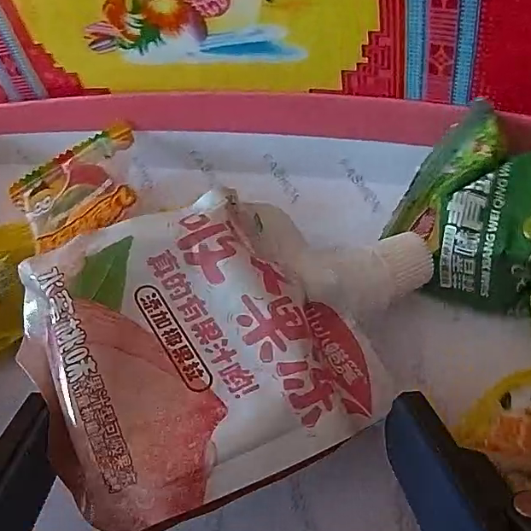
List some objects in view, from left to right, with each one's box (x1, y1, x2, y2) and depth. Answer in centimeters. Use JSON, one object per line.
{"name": "yellow snack packet", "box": [9, 123, 138, 253], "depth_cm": 16.3}
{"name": "green snack packet", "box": [382, 100, 507, 254], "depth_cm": 12.7}

